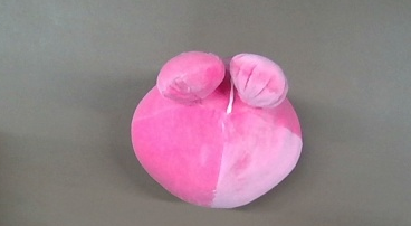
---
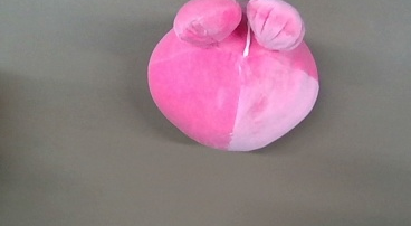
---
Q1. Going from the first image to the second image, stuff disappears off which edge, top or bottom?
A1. top

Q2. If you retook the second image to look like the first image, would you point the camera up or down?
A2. up

